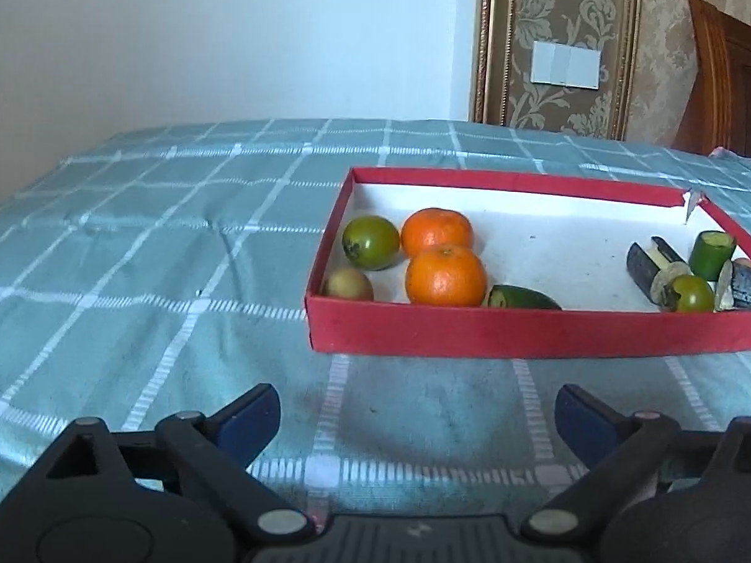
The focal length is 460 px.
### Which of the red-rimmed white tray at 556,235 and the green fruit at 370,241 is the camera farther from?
the red-rimmed white tray

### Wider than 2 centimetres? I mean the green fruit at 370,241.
yes

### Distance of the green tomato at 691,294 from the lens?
~23.7 centimetres

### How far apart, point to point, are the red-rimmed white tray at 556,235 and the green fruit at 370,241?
~15.3 centimetres

